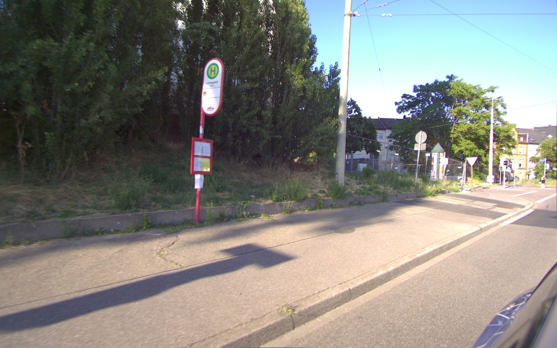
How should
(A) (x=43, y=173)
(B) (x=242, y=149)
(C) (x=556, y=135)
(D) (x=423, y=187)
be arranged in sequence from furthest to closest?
(C) (x=556, y=135) > (D) (x=423, y=187) > (B) (x=242, y=149) > (A) (x=43, y=173)

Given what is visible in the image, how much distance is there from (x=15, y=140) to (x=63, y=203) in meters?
2.04

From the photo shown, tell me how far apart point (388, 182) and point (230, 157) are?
25.5ft

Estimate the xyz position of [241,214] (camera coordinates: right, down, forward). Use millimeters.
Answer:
(-810, 1040, 7044)

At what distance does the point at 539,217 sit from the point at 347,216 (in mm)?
7640

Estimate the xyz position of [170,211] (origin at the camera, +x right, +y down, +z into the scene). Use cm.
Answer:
(-217, 82, 600)

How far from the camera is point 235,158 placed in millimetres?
10641

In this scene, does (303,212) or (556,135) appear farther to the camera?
(556,135)

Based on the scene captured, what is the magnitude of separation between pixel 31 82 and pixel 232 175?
5628 millimetres

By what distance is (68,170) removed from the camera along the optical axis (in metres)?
6.68

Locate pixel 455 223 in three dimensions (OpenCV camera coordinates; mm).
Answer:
(4698, 1331, 7507)

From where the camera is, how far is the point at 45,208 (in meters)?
5.22

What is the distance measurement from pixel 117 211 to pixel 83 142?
3.10 metres

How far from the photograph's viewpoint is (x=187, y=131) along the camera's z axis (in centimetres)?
1051

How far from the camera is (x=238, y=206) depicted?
23.0ft

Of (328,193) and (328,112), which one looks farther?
(328,112)

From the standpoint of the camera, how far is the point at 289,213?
786cm

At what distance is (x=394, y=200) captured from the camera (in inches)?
456

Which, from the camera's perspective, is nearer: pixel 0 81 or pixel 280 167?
pixel 0 81

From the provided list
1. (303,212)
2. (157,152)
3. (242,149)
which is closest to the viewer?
(303,212)

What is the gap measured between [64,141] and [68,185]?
92cm

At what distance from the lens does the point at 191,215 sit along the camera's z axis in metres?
6.30

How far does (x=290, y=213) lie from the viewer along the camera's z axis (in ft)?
25.4
